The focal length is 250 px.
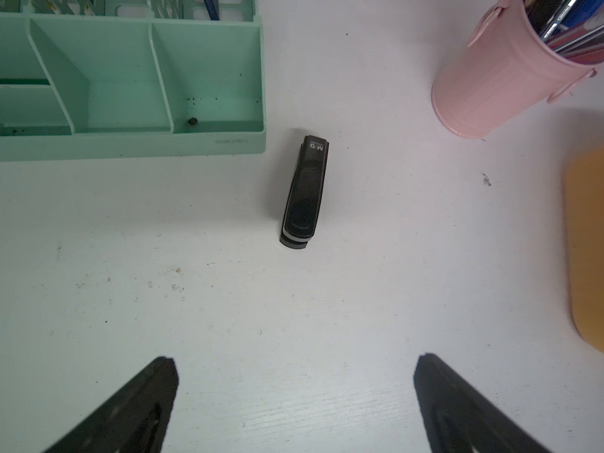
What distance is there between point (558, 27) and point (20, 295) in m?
0.52

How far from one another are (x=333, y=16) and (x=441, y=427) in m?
0.39

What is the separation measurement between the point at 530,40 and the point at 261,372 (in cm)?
35.7

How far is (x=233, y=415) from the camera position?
23.5cm

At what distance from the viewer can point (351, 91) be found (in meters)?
0.30

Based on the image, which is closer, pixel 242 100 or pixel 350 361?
pixel 350 361

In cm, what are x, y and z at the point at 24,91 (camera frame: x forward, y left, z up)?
(19.6, 21.9, 10.0)

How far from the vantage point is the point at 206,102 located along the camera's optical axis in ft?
0.89

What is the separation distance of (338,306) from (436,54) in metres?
0.32

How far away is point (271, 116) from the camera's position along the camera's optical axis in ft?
0.93

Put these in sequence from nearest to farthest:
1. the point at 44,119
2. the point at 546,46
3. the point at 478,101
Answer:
1. the point at 546,46
2. the point at 44,119
3. the point at 478,101

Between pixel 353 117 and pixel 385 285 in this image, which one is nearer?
pixel 385 285

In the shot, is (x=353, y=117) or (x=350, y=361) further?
(x=353, y=117)

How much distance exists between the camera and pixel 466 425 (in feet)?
0.23

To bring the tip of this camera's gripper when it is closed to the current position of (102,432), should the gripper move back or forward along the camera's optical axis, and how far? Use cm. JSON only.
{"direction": "back", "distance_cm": 3.4}

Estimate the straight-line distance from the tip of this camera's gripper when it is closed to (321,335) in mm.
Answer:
171

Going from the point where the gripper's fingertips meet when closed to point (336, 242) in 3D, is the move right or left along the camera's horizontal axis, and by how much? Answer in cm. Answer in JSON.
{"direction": "right", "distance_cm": 3.8}

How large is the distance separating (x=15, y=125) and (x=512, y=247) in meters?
0.53

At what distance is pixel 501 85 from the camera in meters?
0.25

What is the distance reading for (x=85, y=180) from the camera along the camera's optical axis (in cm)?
24.7

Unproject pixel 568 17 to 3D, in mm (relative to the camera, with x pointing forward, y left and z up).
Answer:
(210, -220, 162)

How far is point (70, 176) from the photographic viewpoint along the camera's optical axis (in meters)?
0.25

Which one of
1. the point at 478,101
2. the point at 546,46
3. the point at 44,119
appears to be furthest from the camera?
the point at 478,101

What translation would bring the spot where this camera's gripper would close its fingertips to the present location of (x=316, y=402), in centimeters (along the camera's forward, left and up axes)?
(15.1, -1.5, -11.0)

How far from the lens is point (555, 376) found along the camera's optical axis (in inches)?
11.23

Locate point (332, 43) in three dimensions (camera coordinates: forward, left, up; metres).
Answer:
(0.309, -0.036, 0.210)

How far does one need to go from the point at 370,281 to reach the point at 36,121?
0.35 m
